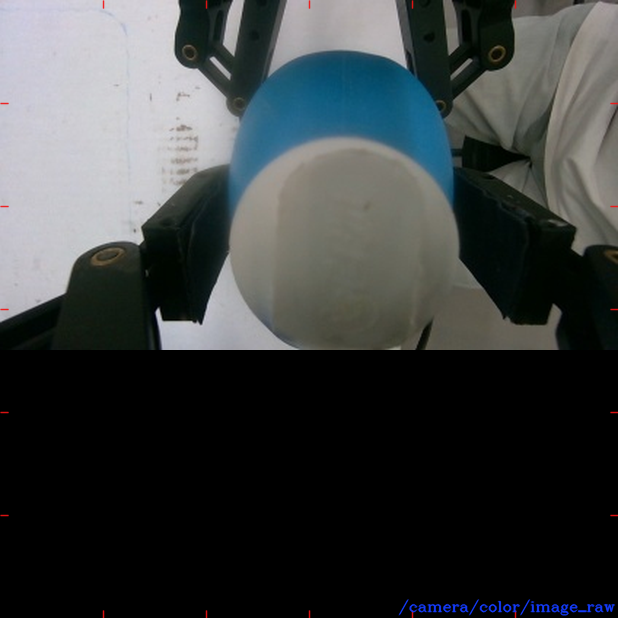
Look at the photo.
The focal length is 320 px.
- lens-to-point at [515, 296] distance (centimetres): 7.1
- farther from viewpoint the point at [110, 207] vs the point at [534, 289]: point at [110, 207]
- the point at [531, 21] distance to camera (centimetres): 40.4
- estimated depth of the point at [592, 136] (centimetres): 35.7
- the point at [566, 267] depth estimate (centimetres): 6.6
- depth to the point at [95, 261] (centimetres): 6.6
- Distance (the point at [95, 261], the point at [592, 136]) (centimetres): 47.2
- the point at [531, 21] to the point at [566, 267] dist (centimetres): 46.4
